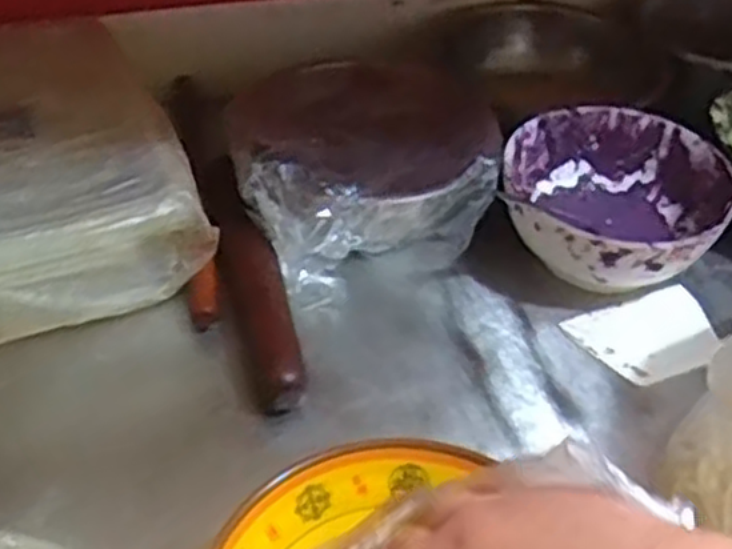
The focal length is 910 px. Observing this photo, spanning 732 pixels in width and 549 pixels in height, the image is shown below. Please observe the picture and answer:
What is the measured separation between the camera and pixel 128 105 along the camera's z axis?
0.743m

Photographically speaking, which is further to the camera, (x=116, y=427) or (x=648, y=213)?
(x=648, y=213)

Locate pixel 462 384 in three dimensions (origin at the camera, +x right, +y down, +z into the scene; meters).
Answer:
(0.069, 0.079, 0.655)

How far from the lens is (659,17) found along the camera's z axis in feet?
3.437

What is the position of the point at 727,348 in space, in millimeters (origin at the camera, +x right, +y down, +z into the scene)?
(235, 48, 591)

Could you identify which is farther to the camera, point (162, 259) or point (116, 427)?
point (162, 259)

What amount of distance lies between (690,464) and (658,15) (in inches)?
25.72

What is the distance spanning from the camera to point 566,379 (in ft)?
2.181

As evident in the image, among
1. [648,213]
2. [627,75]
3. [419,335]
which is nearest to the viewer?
[419,335]

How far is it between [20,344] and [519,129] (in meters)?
0.433

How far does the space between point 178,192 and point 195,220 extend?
2.4 centimetres

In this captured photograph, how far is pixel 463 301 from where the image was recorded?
72.0 cm

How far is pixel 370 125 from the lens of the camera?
78.4 cm

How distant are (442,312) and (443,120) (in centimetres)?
18.7

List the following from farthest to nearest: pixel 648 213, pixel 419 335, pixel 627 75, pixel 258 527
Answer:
pixel 627 75
pixel 648 213
pixel 419 335
pixel 258 527

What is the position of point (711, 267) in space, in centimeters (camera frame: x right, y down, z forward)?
(29.1, -0.6, 76.7)

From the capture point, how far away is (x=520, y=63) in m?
0.974

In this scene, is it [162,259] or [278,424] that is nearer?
[278,424]

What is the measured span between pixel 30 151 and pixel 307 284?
0.230m

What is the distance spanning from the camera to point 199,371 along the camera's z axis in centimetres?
66.5

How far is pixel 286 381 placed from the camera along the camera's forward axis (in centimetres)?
61.0

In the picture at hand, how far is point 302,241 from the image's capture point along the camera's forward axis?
0.702m

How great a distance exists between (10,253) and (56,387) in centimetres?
10.7
